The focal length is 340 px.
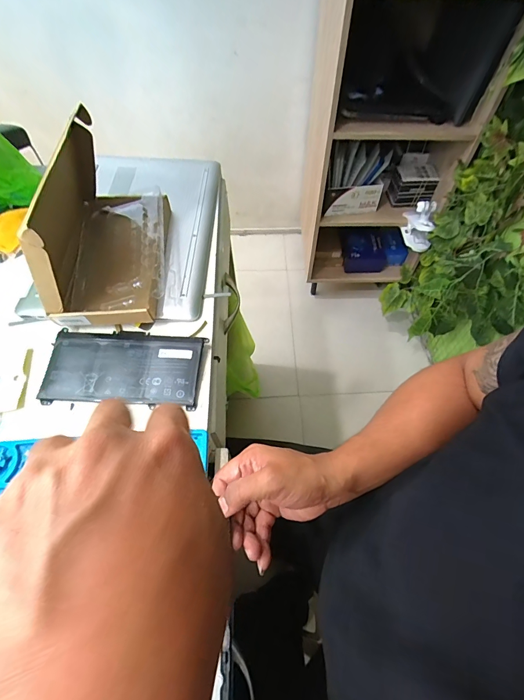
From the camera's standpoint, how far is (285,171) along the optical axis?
4.630 ft

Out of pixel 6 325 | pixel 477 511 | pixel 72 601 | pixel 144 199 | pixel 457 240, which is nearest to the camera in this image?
pixel 72 601

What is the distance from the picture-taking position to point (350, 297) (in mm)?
1402

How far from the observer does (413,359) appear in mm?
1260

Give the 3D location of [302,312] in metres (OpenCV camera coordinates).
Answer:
(0.171, -0.152, 1.407)

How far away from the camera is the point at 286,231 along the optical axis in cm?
166.4

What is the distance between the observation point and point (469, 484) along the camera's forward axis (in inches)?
8.84

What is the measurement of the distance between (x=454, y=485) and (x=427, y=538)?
4.5 centimetres

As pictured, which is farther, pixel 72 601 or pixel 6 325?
pixel 6 325

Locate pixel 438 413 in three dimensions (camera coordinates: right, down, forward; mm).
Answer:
(196, 70, 363)

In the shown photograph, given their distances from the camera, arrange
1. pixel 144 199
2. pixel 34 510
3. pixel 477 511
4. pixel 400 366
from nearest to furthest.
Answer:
pixel 34 510 → pixel 477 511 → pixel 144 199 → pixel 400 366

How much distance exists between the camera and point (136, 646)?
8.4cm

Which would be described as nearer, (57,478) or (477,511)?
(57,478)

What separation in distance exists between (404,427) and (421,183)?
3.210ft

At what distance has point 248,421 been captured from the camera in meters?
1.13

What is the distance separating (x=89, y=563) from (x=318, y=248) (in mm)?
1305

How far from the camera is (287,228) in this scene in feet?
5.48

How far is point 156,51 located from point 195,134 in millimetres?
259

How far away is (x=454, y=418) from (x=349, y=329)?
1.00m

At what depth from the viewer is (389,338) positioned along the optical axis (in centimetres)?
130.7

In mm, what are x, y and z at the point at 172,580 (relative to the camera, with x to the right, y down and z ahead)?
(-26, 67, 98)

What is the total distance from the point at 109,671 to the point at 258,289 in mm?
1386

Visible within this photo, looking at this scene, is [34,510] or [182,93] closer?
[34,510]
